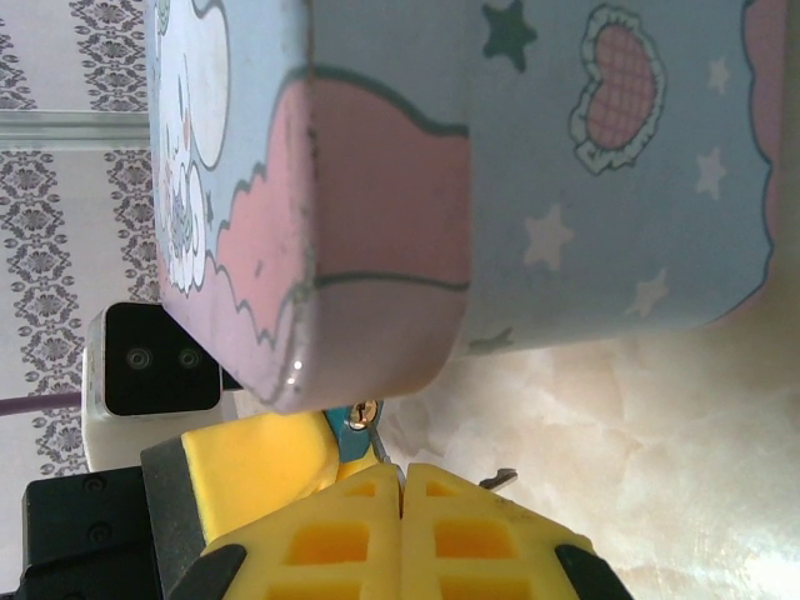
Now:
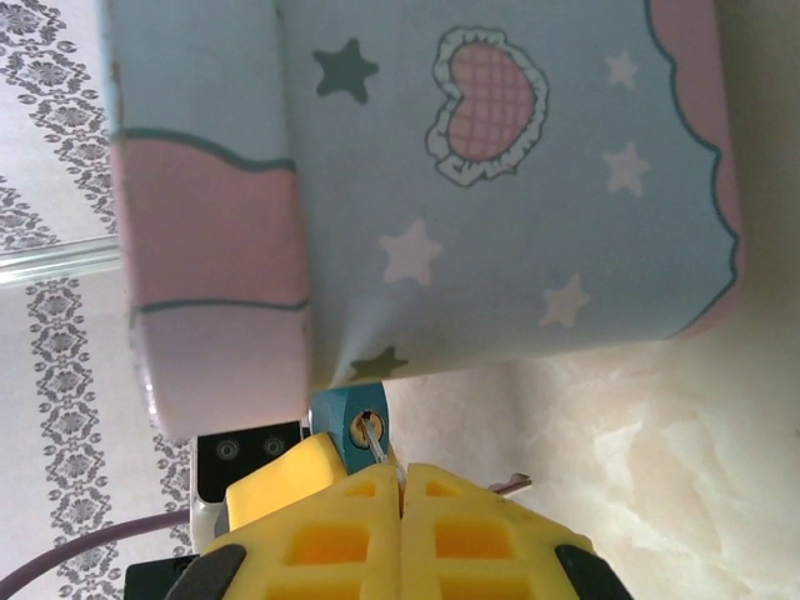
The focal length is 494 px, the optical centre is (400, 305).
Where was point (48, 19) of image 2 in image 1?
out of view
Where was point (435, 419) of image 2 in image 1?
hidden
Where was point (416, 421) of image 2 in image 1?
hidden
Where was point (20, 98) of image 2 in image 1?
out of view
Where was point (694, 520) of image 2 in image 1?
[604, 391]
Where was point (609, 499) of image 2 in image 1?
[527, 383]
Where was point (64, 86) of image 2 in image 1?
out of view
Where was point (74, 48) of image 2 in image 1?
out of view
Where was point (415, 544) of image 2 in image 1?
on the gripper
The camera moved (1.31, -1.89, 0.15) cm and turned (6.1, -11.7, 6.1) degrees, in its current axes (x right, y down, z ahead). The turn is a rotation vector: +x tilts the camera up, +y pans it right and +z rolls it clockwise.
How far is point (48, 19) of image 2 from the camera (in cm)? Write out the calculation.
Match in image 1: out of view, so can't triangulate
Depth by eye ≈ 41.6 cm
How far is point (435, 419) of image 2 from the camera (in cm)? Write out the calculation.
Match in image 1: hidden, so can't triangulate
Depth by eye ≈ 24.5 cm
